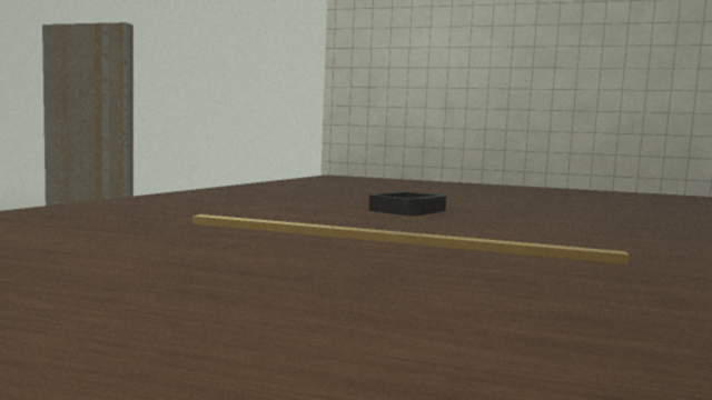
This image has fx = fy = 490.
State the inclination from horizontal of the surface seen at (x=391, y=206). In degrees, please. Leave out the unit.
90
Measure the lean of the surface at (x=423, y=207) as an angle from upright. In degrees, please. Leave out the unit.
0
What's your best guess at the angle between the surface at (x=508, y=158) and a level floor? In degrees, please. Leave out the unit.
90
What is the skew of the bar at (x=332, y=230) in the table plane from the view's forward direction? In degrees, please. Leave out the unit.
74
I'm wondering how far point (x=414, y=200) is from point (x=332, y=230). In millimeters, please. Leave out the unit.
142
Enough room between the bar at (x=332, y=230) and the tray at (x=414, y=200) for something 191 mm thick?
No.
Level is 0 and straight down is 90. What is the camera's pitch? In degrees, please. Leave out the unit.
6
